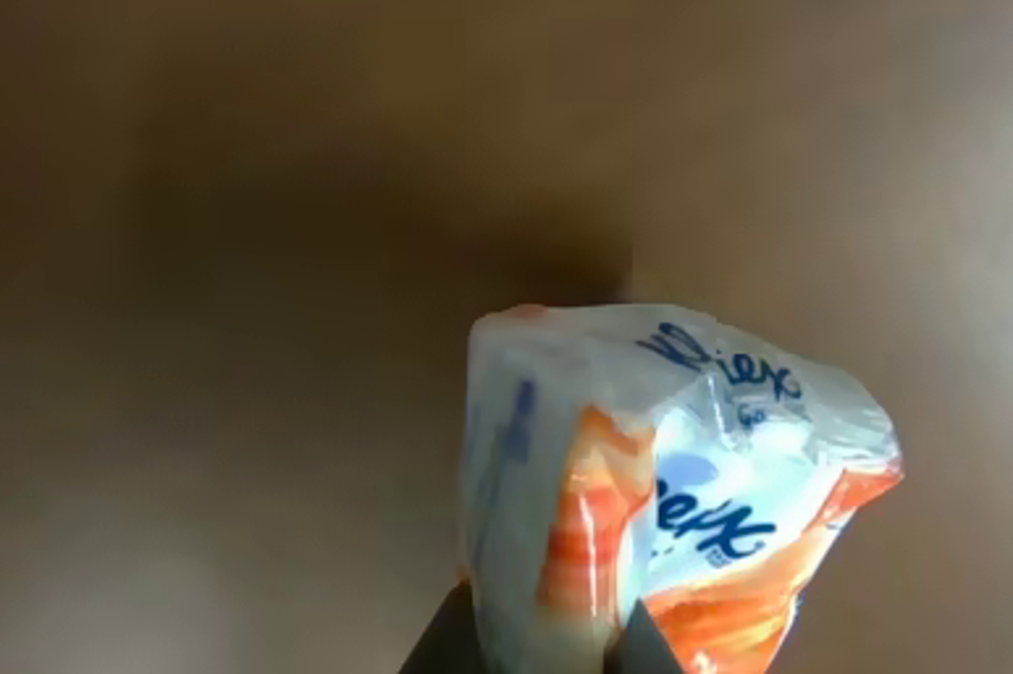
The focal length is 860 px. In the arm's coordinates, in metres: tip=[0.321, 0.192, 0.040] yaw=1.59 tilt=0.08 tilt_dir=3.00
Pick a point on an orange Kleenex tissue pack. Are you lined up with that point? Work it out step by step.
Orange Kleenex tissue pack: pixel (681, 455)
Spot straight below the gripper: (538, 421)
Gap right in the image ≈ 0.015 m
Gap up in the image ≈ 0.021 m (measured parallel to the ground, though from here the point appears below the landing spot)
Image right, in the arm's axes = (cos(yaw), sin(yaw)) = (cos(1.59), sin(1.59)) = (-0.019, 1.000)
Image up, in the arm's axes = (-sin(yaw), cos(yaw)) = (-1.000, -0.019)
Move = gap right * image right + gap up * image up = 0.015 * (-0.019, 1.000) + 0.021 * (-1.000, -0.019) = (-0.021, 0.015) m
Goal = tip + move = (0.321, 0.192) + (-0.021, 0.015) = (0.300, 0.207) m
Length of the move = sqrt((-0.021)^2 + 0.015^2) = 0.026 m
Lined up (within 0.02 m)? 0.026 >= 0.02, so no
